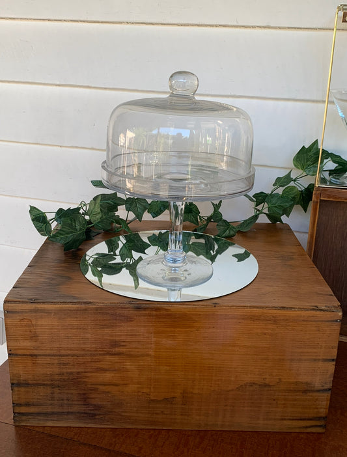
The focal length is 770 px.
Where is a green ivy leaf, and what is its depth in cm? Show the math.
Position in the image: (70, 232)
Edges: (60, 243), (83, 217)
Size in the image = √((83 − 60)² + (243 − 217)²) = 35 px
Real size ≈ 6.4 cm
Distance = focal length × real size / size in the image = 770 × 6.4 / 35 = 140.8 cm
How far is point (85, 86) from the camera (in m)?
1.70
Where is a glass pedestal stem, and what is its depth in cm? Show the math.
Position in the image: (176, 237)
Edges: (174, 267), (177, 202)
Size in the image = √((177 − 174)² + (267 − 202)²) = 65 px
Real size ≈ 11.4 cm
Distance = focal length × real size / size in the image = 770 × 11.4 / 65 = 135.0 cm
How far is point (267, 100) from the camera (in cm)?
160.2
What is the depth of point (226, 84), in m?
1.61
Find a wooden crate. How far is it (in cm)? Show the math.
Position in the image: (174, 347)
Edges: (10, 352), (335, 344)
Size in the image = √((335 − 10)² + (352 − 344)²) = 325 px
Real size ≈ 52.8 cm
Distance = focal length × real size / size in the image = 770 × 52.8 / 325 = 125.1 cm
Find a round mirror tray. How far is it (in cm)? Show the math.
Position in the image: (144, 245)
Edges: (81, 264), (256, 267)
Size in the image = √((256 − 81)² + (267 − 264)²) = 175 px
Real size ≈ 31.3 cm
Distance = focal length × real size / size in the image = 770 × 31.3 / 175 = 137.7 cm
